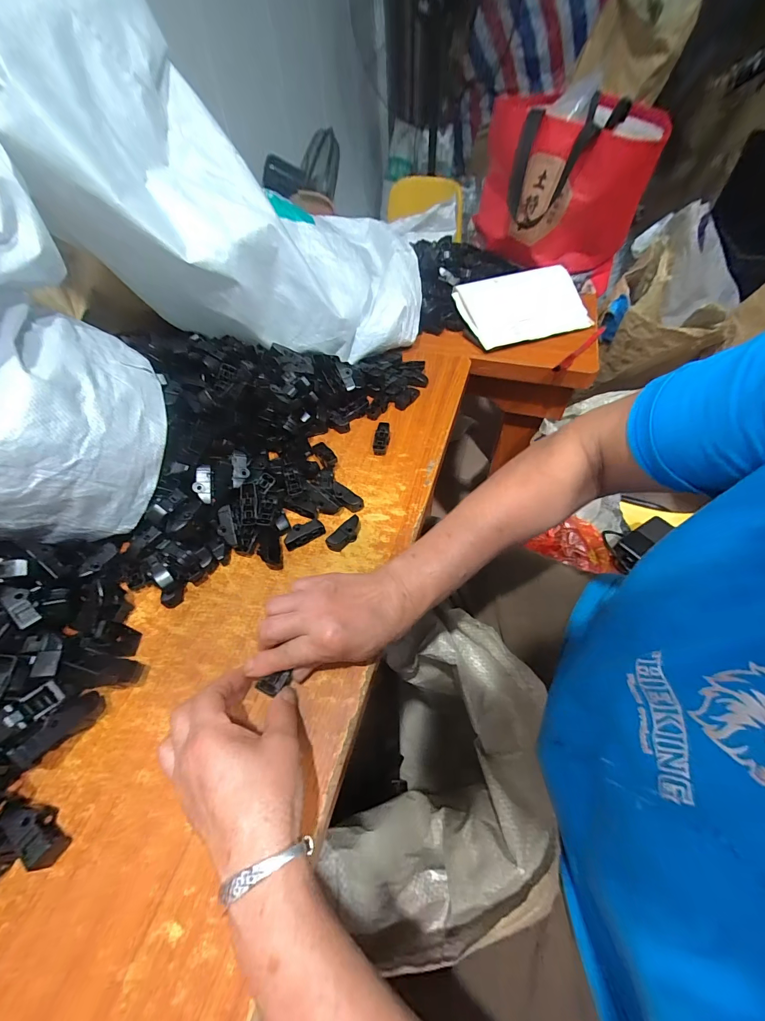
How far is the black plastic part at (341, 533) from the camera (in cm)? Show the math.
Opposite edges: (327, 548), (360, 522)
Actual size ≈ 4.6 cm
Apparent size = √((360 - 327)² + (548 - 522)²) = 42 px
Focal length ≈ 360 px
Depth = focal length × actual size / apparent size = 360 × 4.6 / 42 = 39.4 cm
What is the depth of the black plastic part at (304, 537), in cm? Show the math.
Opposite edges: (284, 543), (323, 524)
Actual size ≈ 4.9 cm
Apparent size = √((323 - 284)² + (543 - 524)²) = 43 px
Depth = focal length × actual size / apparent size = 360 × 4.9 / 43 = 41.0 cm
